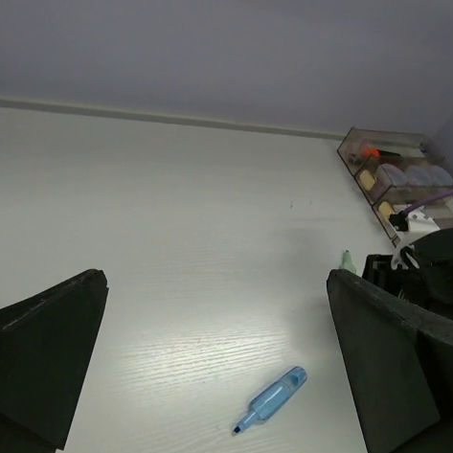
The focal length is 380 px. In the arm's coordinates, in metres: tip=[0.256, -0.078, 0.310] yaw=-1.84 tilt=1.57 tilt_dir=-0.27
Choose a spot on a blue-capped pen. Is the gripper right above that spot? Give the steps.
Blue-capped pen: pixel (269, 401)
Where the gripper would land: (132, 433)
Gap right in the image ≈ 0.147 m
Gap up in the image ≈ 0.041 m
Image right, in the arm's axes = (cos(yaw), sin(yaw)) = (cos(-1.84), sin(-1.84)) = (-0.266, -0.964)
Image up, in the arm's axes = (-sin(yaw), cos(yaw)) = (0.964, -0.266)
Move = gap right × image right + gap up × image up = 0.147 × (-0.266, -0.964) + 0.041 × (0.964, -0.266) = (0.000, -0.153) m
New position = tip + move = (0.256, -0.078) + (0.000, -0.153) = (0.256, -0.231) m
Distance to move = √(0.000² + (-0.153)²) = 0.153 m
Lined up (within 0.02 m)? 0.153 ≥ 0.02, so no
